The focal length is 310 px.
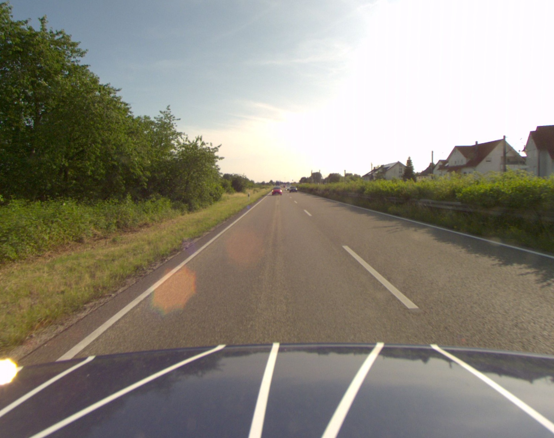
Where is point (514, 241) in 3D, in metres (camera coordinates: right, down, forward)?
(5.71, 0.51, 7.49)

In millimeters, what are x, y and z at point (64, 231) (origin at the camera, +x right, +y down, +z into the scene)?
(-7201, 397, 10464)

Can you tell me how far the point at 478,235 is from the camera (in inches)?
348

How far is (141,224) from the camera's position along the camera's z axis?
15082 mm

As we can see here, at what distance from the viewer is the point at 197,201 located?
22.7m

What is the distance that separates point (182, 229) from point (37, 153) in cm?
1287

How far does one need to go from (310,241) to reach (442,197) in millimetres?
6272

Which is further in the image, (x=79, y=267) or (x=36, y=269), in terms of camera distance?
(x=36, y=269)

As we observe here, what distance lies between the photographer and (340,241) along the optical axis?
9.09m

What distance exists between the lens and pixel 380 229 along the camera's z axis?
36.4 ft

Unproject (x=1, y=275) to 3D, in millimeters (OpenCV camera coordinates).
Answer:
(-6657, 1342, 7576)

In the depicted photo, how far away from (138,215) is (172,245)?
8025mm

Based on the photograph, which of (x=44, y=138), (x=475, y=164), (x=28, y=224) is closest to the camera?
(x=28, y=224)

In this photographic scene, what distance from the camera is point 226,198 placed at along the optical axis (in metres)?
39.9

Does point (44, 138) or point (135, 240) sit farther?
point (44, 138)

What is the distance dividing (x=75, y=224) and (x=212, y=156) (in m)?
12.6

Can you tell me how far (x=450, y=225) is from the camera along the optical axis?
9895 mm

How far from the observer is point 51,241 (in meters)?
9.74

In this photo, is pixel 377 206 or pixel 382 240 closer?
pixel 382 240

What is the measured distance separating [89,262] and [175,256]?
1977 mm

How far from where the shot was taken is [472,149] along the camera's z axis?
68.3 meters

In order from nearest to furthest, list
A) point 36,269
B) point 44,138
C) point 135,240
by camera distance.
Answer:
1. point 36,269
2. point 135,240
3. point 44,138

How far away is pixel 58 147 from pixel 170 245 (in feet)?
34.4
